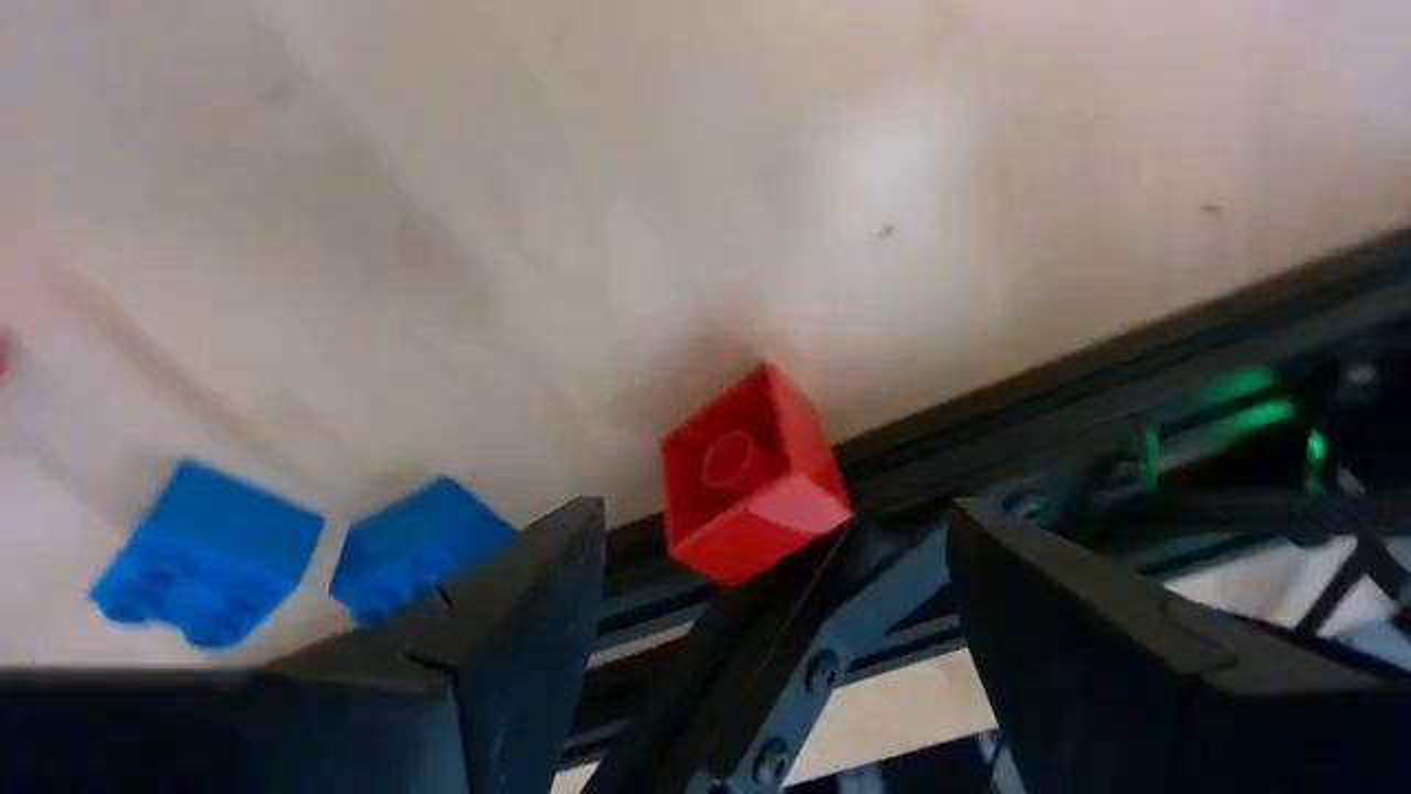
Quick one: depth of the red block @ (757,492)? Roughly is fine. Reply in plain English.
The estimated depth of the red block @ (757,492) from the camera is 5 inches.
What's the distance from my viewpoint to the blue block @ (203,574)? Roughly is fine. Reply in plain English.
From where the picture was taken, the blue block @ (203,574) is about 6 inches away.
Is the red block @ (757,492) more than 0.9 inches wide, edge to edge?
Yep.
